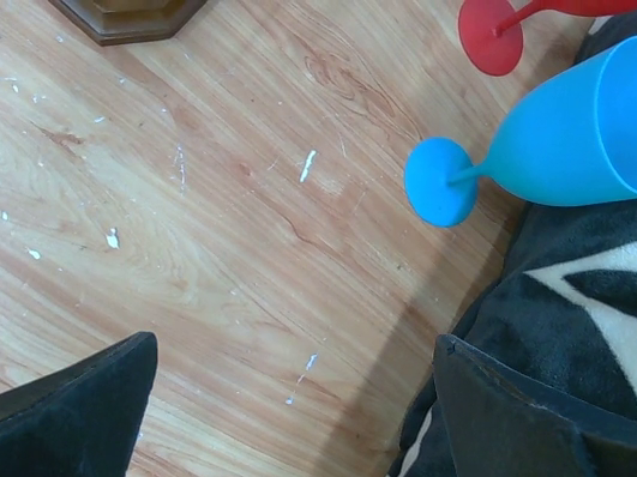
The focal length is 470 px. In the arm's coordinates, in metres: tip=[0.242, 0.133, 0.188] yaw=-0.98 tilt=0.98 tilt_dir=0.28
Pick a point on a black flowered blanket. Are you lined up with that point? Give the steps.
Black flowered blanket: at (605, 300)
Going straight down, the gripper lands at: (194, 324)
Error right in the image ~ 0.197 m
Error up in the image ~ 0.016 m
Image right, in the arm's axes = (cos(yaw), sin(yaw)) = (cos(-0.98), sin(-0.98)) = (0.557, -0.830)
Image up, in the arm's axes = (-sin(yaw), cos(yaw)) = (0.830, 0.557)
Move = error right * image right + error up * image up = 0.197 * (0.557, -0.830) + 0.016 * (0.830, 0.557) = (0.123, -0.155) m
Goal = tip + move = (0.242, 0.133) + (0.123, -0.155) = (0.365, -0.022) m
Distance to move = sqrt(0.123**2 + (-0.155)**2) = 0.198 m
Lined up (within 0.02 m)? 0.198 >= 0.02, so no
